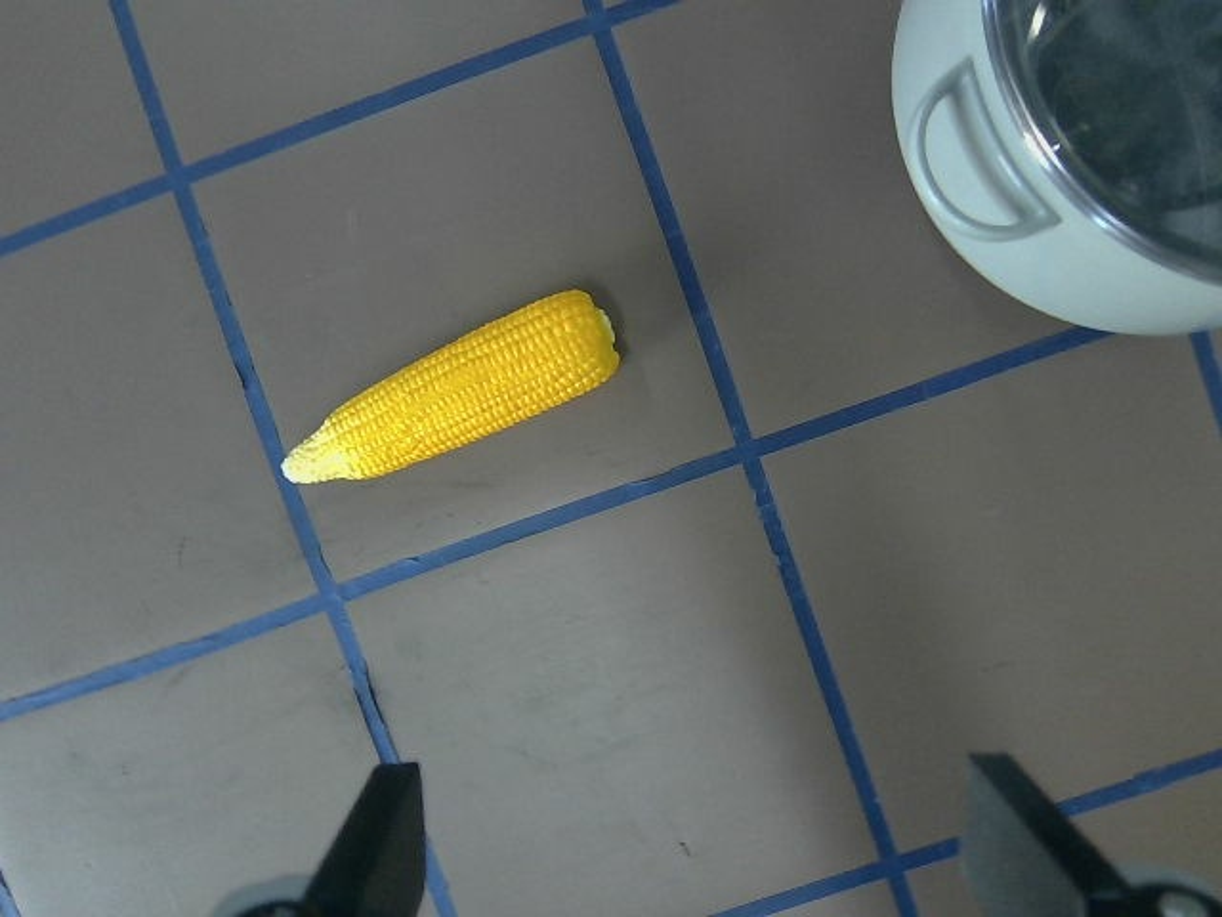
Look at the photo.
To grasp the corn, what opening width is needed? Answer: Best guess: 0.047 m.
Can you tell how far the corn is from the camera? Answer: Approximately 0.426 m.
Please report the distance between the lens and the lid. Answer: 0.407 m from the camera.
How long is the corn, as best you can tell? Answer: My estimate is 0.183 m.
